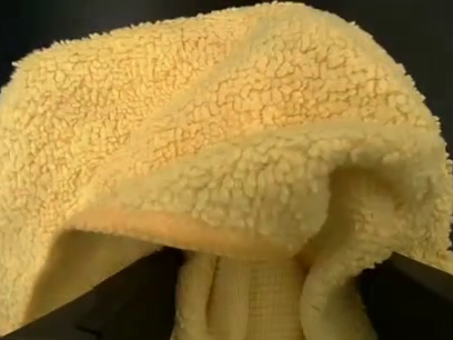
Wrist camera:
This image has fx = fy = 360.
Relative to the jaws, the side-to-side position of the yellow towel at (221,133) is 0.5 in to the left.
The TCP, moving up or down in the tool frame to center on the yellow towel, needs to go 1.7 in up.
